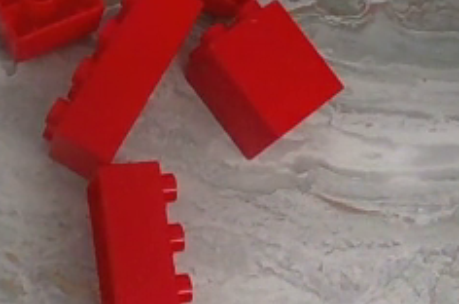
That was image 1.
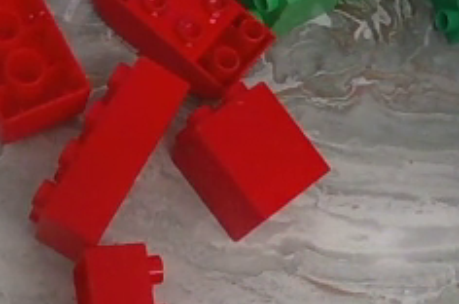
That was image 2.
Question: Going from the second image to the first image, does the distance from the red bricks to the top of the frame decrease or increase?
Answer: Decrease.

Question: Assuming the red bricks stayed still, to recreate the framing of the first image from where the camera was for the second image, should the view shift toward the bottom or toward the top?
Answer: Toward the bottom.

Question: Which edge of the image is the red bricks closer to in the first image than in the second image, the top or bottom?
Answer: Top.

